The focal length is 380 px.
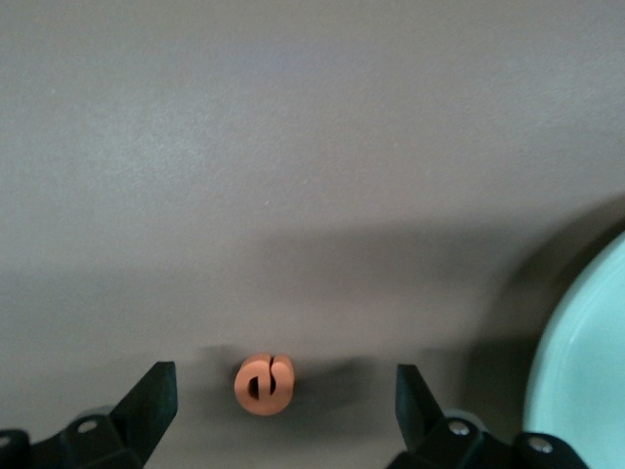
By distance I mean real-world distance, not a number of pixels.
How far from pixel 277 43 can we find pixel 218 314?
120 mm

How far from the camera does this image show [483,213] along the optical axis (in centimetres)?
16.1

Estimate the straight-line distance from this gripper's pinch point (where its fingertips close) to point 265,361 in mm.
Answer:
12

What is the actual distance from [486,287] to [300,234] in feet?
0.276

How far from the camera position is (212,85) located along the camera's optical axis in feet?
0.529

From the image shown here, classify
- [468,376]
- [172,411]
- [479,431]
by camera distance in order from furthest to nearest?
[468,376]
[172,411]
[479,431]

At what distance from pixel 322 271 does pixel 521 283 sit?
86mm

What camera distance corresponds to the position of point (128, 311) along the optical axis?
171mm

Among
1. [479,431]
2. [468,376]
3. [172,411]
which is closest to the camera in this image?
[479,431]

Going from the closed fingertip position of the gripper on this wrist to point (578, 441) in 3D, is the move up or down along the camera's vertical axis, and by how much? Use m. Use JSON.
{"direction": "down", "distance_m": 0.028}

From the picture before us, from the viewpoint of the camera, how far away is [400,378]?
0.139 meters

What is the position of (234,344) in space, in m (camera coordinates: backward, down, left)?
(-0.171, 0.049, 0.036)

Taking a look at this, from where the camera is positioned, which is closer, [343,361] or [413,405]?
[413,405]

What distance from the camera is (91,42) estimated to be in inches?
6.37

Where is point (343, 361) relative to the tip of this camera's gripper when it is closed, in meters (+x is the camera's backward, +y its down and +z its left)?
(-0.006, -0.004, -0.023)

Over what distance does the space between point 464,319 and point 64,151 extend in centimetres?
19.1

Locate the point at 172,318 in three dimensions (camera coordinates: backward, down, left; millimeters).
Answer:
(-171, 37, 65)

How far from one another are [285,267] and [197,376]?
6.6 centimetres

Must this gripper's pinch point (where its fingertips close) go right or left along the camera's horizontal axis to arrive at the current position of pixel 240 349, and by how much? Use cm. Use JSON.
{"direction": "left", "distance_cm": 2.3}

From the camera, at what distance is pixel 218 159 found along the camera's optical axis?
0.164m

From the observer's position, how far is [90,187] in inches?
6.58

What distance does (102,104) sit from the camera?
0.164 meters

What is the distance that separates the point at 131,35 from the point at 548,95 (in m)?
0.178

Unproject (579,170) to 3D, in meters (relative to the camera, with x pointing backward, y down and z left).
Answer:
(-0.157, -0.028, -0.111)

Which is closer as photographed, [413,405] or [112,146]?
[413,405]

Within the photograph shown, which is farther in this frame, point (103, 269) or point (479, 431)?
point (103, 269)

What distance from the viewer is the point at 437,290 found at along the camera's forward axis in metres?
0.164
